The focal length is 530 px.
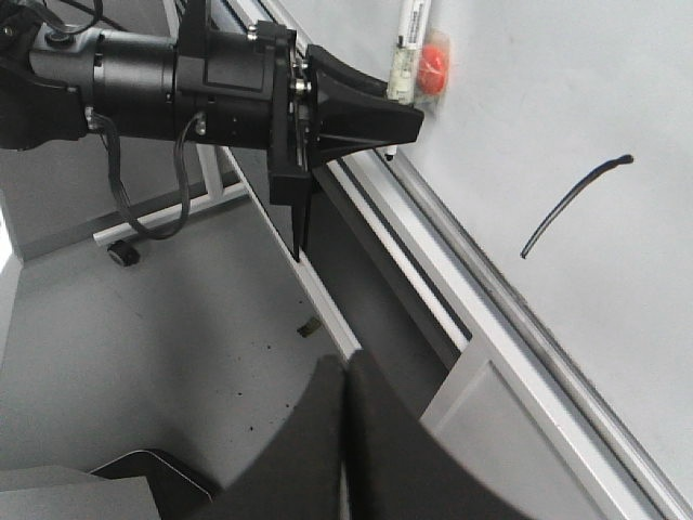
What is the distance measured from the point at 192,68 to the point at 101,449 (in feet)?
3.306

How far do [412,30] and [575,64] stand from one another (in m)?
0.097

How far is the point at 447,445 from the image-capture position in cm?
55.0

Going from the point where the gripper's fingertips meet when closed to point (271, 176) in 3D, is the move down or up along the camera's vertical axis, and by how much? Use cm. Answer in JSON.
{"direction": "up", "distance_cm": 6.7}

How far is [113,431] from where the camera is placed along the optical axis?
1.072 meters

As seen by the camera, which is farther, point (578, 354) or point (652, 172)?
point (578, 354)

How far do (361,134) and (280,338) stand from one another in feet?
3.189

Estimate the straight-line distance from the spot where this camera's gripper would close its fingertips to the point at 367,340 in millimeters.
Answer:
584

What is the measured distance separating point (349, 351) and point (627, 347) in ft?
1.674

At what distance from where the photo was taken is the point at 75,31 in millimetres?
258

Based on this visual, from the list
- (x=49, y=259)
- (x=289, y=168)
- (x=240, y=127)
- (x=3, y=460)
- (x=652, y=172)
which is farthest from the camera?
(x=49, y=259)

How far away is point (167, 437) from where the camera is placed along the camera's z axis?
3.529ft

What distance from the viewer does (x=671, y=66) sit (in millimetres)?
190

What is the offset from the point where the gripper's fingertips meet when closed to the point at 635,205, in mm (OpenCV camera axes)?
(119, -50, 108)

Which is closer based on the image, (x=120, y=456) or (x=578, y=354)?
(x=578, y=354)

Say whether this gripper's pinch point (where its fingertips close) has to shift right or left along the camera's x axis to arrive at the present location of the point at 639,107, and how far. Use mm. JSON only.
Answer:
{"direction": "right", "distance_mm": 111}

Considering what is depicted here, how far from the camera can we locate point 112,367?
1.158 meters

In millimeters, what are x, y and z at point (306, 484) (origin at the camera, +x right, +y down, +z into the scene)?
(-5, 30, 67)

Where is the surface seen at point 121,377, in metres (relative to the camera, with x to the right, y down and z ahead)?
(-0.491, 0.276, 1.147)

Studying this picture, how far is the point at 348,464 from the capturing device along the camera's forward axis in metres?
0.097

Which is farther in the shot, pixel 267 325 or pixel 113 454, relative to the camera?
pixel 267 325

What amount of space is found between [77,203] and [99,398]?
17.44 inches

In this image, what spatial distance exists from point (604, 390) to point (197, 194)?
123.1 centimetres

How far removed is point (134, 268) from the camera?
1308mm

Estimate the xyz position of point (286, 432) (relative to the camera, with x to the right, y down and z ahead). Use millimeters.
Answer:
(-10, 28, 80)

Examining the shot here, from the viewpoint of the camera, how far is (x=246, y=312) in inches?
49.60

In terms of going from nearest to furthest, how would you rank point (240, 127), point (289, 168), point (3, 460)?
point (289, 168) → point (240, 127) → point (3, 460)
